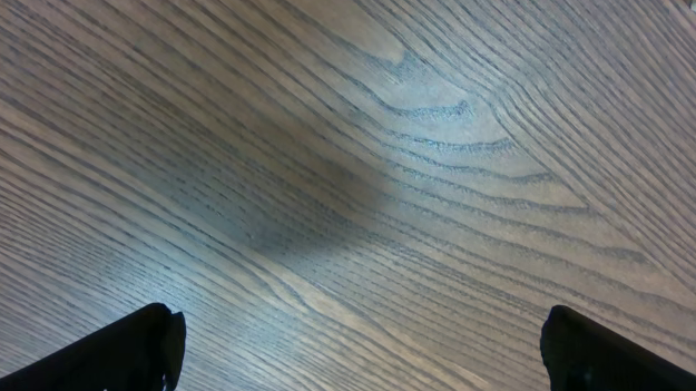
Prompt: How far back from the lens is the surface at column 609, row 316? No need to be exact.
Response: Close to 22 centimetres.

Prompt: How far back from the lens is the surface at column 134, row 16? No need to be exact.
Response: Close to 15 centimetres.

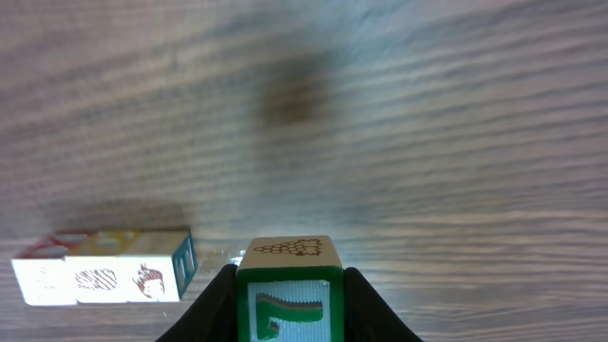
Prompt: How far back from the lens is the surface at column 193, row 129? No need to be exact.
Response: Close to 18 centimetres.

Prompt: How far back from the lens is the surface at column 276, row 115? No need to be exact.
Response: Close to 17 centimetres.

